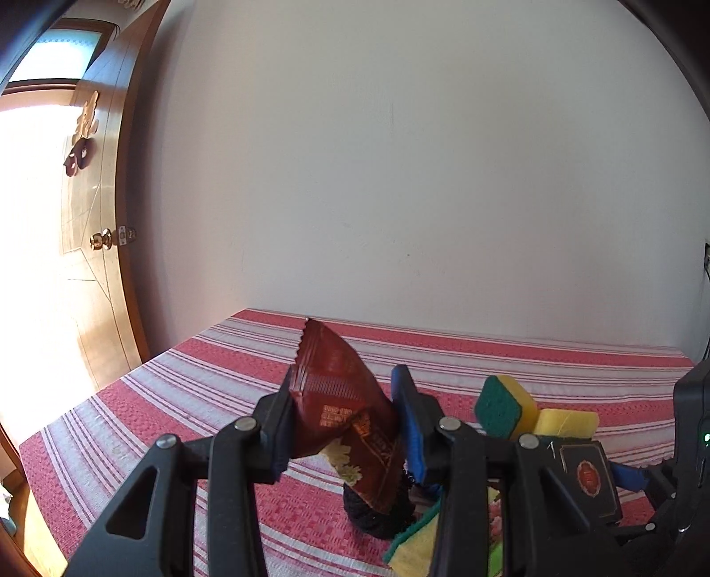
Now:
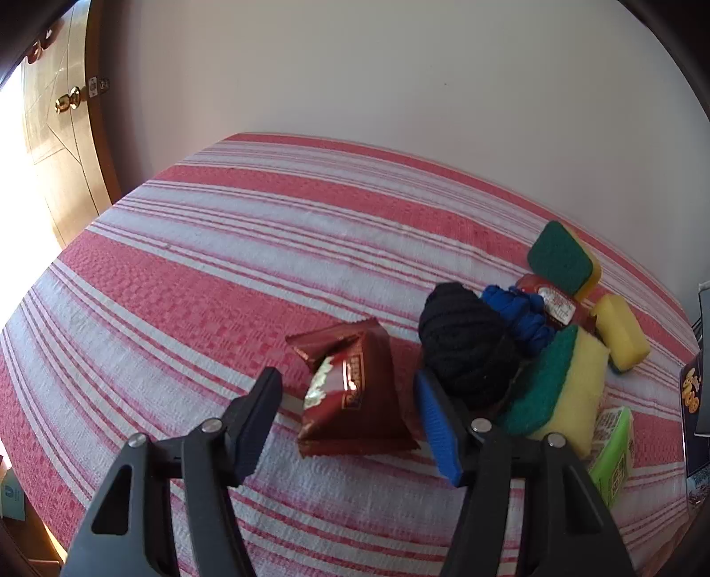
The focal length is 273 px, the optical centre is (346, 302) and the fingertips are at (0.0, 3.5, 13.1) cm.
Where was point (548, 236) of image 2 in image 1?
[486, 391]
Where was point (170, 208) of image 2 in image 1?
[189, 383]
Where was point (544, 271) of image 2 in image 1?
[485, 421]
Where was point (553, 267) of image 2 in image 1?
[491, 416]
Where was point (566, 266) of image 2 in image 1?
[501, 415]
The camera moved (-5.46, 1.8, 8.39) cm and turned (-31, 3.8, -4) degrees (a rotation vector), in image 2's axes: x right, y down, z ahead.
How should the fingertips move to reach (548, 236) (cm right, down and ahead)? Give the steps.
In image 1: (486, 391)
Lens distortion: too large to triangulate
Depth by eye ≈ 19.5 cm
Right of the camera ≈ 18.6 cm
Down from the camera ≈ -6.1 cm
From the fingertips = (right, down, depth) - fingertips = (18.6, -6.1, 19.5) - (0.0, 3.5, 13.1) = (18.6, -9.6, 6.4) cm
Would the fingertips close on that exact spot? no
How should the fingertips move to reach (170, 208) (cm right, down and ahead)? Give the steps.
In image 1: (189, 383)
Lens distortion: too large to triangulate
Depth by eye ≈ 23.0 cm
Right of the camera ≈ -18.4 cm
Down from the camera ≈ -9.9 cm
From the fingertips = (right, down, depth) - fingertips = (-18.4, -9.9, 23.0) - (0.0, 3.5, 13.1) = (-18.4, -13.4, 9.9) cm
Would the fingertips close on that exact spot? no
